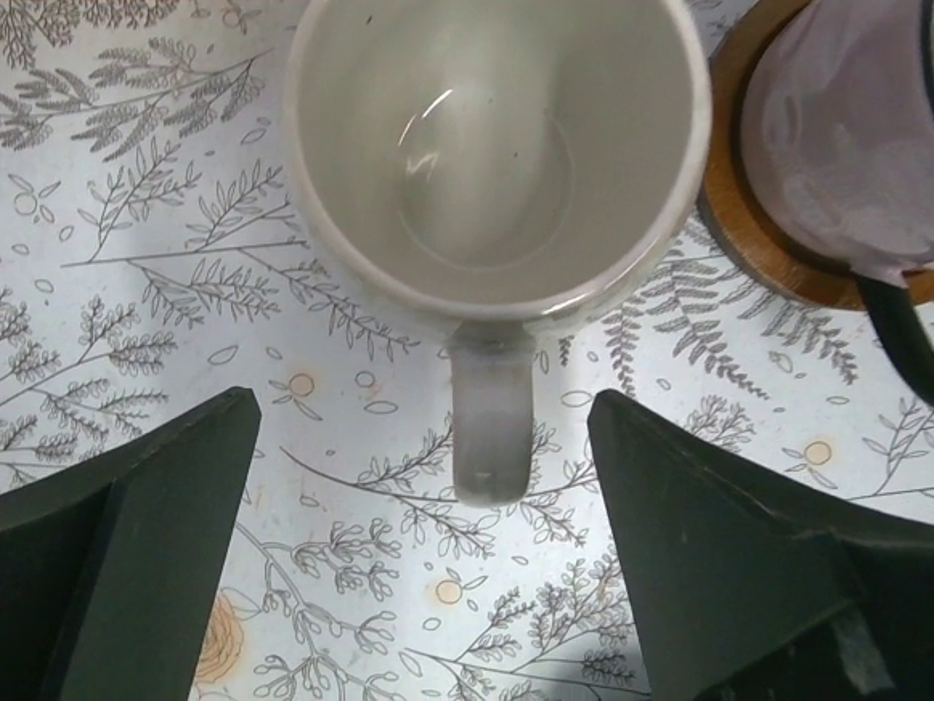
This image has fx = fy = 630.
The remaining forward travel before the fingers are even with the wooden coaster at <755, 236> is 6.3 cm.
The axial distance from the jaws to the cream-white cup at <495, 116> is 9.0 cm.
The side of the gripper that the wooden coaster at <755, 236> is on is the right.
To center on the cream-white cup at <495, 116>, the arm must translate right.
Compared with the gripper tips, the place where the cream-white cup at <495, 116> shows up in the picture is higher.
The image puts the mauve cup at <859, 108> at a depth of 12.8 cm.
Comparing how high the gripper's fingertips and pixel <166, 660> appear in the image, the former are higher.
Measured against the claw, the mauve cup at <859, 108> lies right.
